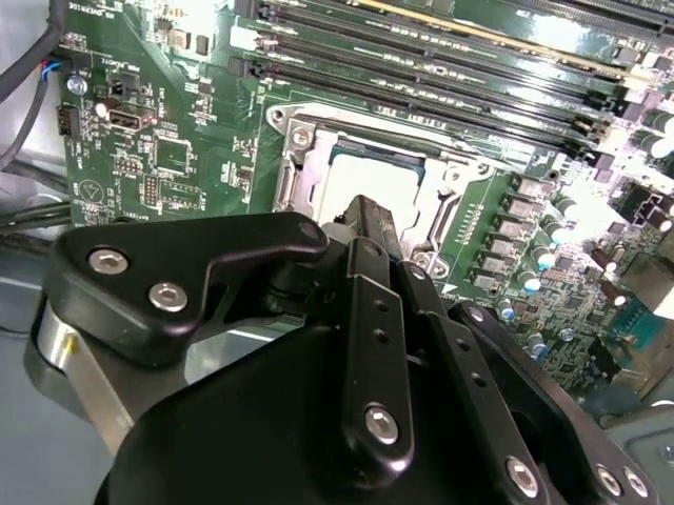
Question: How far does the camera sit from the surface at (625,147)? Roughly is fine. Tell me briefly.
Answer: I'd say 0.18 m.

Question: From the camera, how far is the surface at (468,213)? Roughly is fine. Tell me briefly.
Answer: 0.20 m, roughly.

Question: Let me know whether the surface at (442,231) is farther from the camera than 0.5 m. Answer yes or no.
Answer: no

